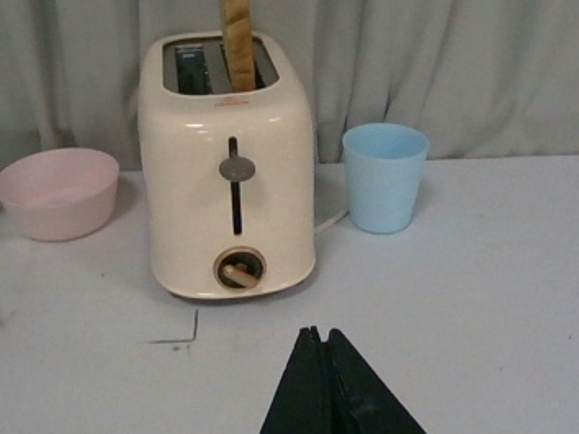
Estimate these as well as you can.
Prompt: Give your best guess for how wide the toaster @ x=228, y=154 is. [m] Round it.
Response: The toaster @ x=228, y=154 has a width of 0.12 m.

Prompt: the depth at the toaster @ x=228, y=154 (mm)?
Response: Looking through the camera, the toaster @ x=228, y=154 is about 450 mm away.

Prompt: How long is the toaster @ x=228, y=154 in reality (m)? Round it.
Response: Physically, the toaster @ x=228, y=154 is about 0.21 m in length.

